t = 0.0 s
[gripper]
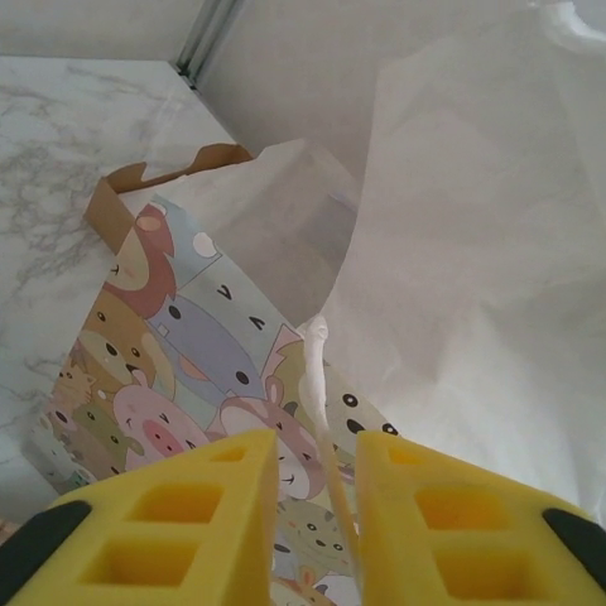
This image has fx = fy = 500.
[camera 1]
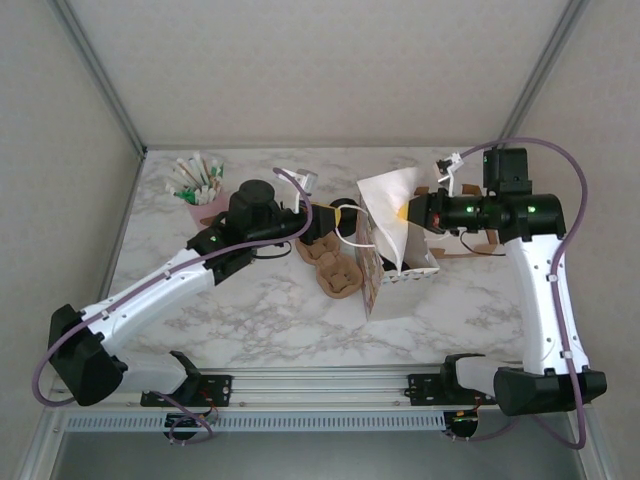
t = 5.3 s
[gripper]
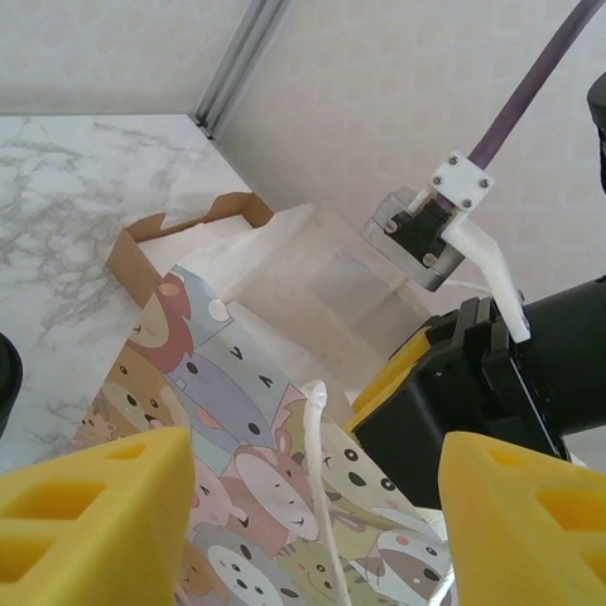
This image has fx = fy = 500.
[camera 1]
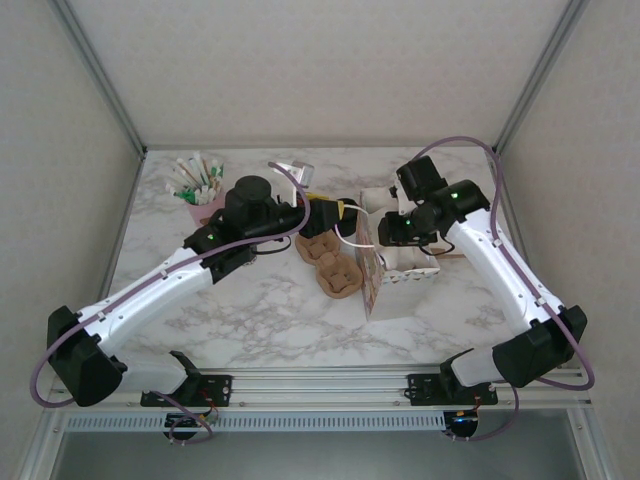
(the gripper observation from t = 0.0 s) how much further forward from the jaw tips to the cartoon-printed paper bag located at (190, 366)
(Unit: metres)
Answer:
Approximately 0.093 meters
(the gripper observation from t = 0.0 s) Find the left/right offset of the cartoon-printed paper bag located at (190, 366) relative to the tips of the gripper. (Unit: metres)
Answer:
Left 0.053 meters
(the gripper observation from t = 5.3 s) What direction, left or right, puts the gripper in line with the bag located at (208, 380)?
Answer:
Left
